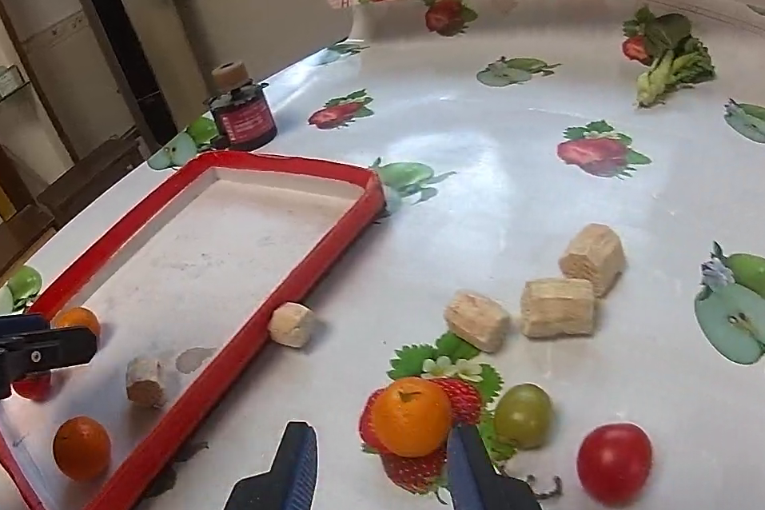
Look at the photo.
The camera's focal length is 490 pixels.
Question: Of the red-rimmed white tray located at x=184, y=284 and the orange located at x=410, y=418, which is a longer way from the camera?
(1) the orange (2) the red-rimmed white tray
Answer: 2

Question: From this photo, how wide is the orange located at x=410, y=418?
(1) 7.4 centimeters (2) 3.5 centimeters (3) 15.4 centimeters
Answer: 2

